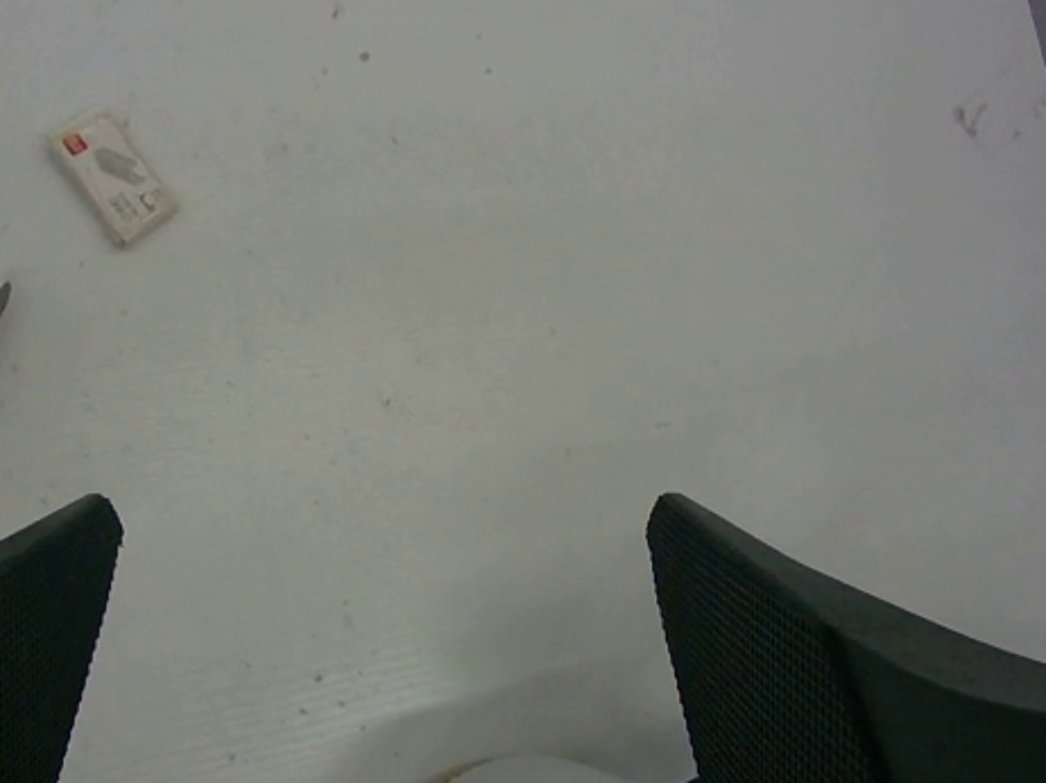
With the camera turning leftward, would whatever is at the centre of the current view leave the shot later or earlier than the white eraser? earlier
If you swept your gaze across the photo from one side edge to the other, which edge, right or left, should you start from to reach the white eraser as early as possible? left
